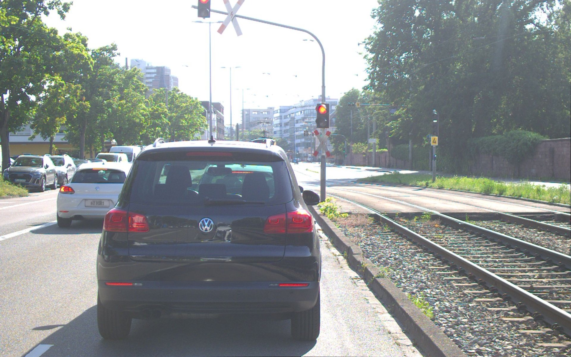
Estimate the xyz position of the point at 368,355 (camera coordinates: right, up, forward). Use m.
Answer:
(0.66, -1.40, 7.96)

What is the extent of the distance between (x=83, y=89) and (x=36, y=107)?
1246 centimetres

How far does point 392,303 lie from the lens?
10.9m

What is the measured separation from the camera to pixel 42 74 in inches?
1986

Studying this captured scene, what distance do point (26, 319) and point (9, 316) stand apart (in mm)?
343

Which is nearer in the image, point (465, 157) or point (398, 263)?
point (398, 263)

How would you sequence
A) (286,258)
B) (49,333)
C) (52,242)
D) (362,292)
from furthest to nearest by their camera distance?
(52,242), (362,292), (49,333), (286,258)

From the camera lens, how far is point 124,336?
8.21m

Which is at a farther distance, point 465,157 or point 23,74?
point 465,157

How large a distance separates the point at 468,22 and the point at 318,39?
42.0 m

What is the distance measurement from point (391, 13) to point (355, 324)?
6410 centimetres

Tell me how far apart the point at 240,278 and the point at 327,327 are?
1924 mm

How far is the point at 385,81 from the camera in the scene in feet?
257

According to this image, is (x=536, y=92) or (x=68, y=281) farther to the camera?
(x=536, y=92)

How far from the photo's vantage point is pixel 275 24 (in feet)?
100

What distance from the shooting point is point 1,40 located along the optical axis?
51558 mm

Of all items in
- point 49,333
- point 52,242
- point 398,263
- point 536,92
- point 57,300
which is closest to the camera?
point 49,333

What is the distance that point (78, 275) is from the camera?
13016 mm

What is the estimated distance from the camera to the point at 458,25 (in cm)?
7096

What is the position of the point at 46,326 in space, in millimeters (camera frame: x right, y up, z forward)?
(-2104, -1339, 9055)

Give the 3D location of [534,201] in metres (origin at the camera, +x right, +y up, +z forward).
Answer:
(7.61, -0.81, 30.95)

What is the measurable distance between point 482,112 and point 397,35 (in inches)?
389

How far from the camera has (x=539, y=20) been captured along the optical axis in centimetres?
6981
